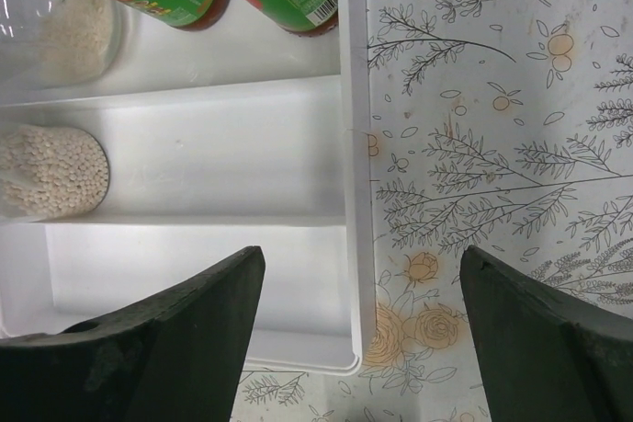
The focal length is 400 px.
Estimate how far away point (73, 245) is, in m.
0.305
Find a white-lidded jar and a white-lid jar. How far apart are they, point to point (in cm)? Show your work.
White-lidded jar: pixel (38, 165), depth ≈ 23.9 cm
White-lid jar: pixel (42, 22), depth ≈ 27.6 cm
Gap in the image plane ≈ 10.8 cm
Depth gap = 27.6 − 23.9 = 3.7 cm
Total distance = √(gap in the image plane² + depth gap²) = √(10.8² + 3.7²) = 11.4 cm
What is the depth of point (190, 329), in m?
0.090
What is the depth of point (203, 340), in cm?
9.7
